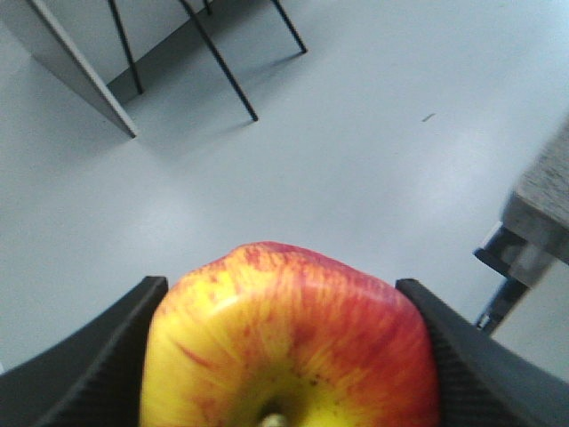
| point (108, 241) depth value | 137 cm |
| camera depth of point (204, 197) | 139 cm |
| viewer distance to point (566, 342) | 97 cm |
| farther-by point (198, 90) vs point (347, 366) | 156 cm |
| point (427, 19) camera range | 160 cm |
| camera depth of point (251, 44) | 171 cm |
